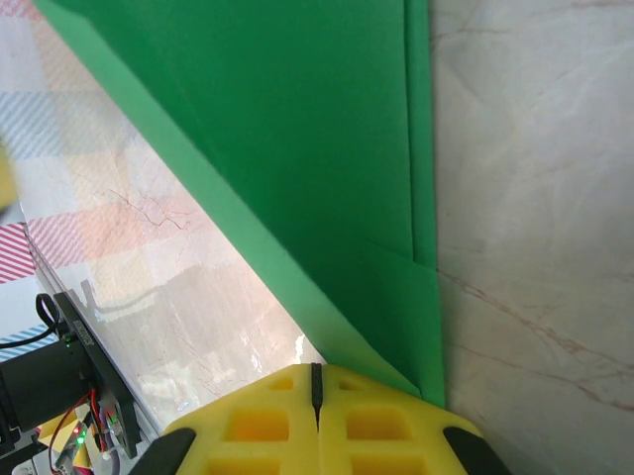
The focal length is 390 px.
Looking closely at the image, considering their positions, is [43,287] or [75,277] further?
[43,287]

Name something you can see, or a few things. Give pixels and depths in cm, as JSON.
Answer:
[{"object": "dark circuit board", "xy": [84, 367], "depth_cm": 33.3}]

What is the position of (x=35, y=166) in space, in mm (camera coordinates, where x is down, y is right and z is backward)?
(-63, -243, -338)

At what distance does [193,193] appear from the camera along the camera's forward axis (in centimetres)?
10.6

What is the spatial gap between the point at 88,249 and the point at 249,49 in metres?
0.242

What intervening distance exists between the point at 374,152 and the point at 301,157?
15 millimetres

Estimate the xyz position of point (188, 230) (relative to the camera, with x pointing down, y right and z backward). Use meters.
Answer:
(-0.003, -0.042, -0.132)

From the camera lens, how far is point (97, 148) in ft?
0.608

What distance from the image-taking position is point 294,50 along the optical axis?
0.215ft

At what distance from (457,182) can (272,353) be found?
0.249ft

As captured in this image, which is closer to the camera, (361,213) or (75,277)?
(361,213)

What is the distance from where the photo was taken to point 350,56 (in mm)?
61

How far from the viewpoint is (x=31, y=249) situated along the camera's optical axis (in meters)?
0.561

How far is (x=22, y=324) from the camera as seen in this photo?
0.593 m

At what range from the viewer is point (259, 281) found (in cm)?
10.7

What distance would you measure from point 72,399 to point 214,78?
1.186 feet

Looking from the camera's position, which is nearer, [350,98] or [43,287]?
[350,98]

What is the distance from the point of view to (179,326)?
165mm
